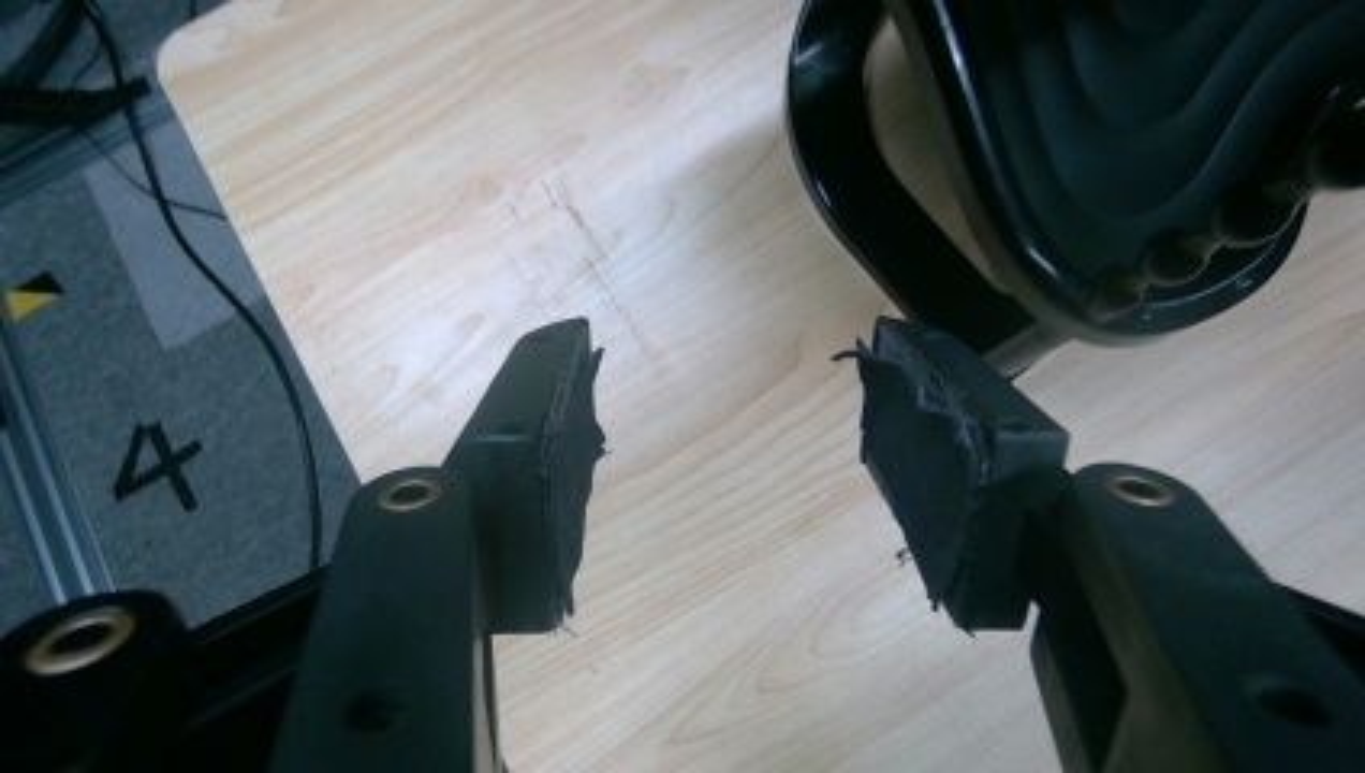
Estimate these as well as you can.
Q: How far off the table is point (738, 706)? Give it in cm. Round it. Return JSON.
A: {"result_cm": 0}
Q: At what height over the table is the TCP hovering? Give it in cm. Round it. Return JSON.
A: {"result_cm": 23}
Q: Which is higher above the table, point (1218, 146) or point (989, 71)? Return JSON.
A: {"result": "point (989, 71)"}
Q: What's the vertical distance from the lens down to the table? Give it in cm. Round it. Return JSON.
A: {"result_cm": 34}
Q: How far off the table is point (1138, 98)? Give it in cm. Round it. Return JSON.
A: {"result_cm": 12}
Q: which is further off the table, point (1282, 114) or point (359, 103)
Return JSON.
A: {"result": "point (1282, 114)"}
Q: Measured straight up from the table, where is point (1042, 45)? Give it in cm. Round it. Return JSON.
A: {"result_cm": 14}
